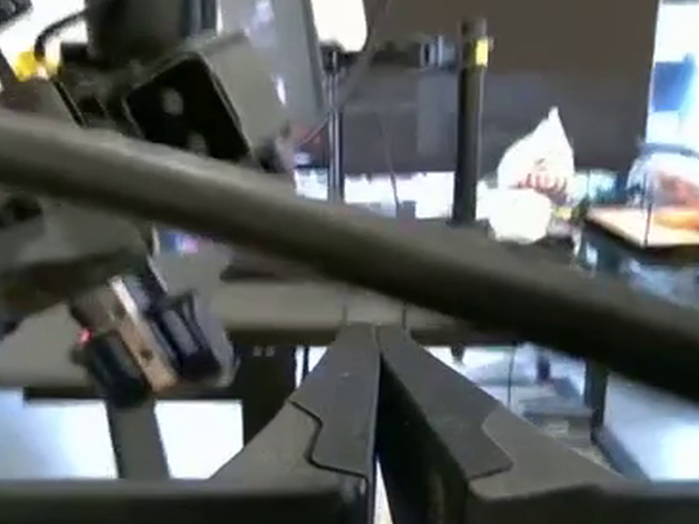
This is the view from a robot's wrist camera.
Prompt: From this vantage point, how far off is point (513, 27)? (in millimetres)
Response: about 3032 mm

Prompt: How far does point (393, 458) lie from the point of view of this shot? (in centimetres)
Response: about 8.7 cm

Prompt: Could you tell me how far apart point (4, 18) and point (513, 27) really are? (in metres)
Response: about 3.154 m

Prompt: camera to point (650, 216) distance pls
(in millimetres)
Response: about 2077 mm

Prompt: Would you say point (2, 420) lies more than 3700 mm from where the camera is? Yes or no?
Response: no

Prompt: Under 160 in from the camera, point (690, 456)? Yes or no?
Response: yes

